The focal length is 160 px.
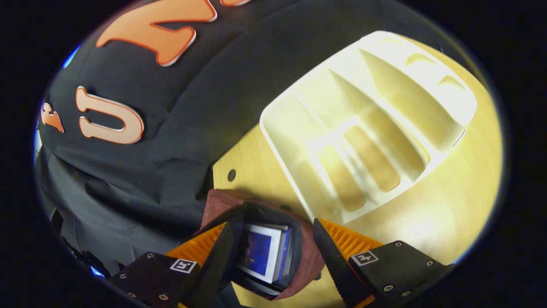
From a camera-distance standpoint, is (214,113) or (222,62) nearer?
(222,62)

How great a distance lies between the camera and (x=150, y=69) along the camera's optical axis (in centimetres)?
26.7

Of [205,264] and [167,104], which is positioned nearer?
[205,264]

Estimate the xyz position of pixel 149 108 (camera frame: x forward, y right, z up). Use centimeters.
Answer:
(36.3, -36.2, 17.0)

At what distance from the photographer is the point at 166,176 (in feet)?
2.071

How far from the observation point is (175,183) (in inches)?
26.51

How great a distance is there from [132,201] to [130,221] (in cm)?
15.5

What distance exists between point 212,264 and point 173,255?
27mm

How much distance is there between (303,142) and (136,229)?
37.81 inches

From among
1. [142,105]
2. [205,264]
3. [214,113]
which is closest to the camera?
[205,264]

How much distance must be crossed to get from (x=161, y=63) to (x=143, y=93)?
0.387 feet

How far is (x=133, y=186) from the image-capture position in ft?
1.676

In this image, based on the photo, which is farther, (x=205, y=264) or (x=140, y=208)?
(x=140, y=208)

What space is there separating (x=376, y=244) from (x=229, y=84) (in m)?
0.493

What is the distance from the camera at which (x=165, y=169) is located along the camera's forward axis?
0.620 m

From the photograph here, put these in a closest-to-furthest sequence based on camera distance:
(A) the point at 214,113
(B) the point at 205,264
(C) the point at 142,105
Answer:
(B) the point at 205,264, (C) the point at 142,105, (A) the point at 214,113

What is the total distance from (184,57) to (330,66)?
33.2 cm

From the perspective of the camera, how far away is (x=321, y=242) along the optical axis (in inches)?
4.25

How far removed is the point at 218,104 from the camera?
0.465 m

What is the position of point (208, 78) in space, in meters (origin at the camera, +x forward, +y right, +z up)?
(0.377, -0.171, 0.241)

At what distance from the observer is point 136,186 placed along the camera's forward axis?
1.717ft

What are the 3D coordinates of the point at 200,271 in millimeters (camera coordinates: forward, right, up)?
(59, -39, -72)

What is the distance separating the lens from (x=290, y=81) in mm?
485
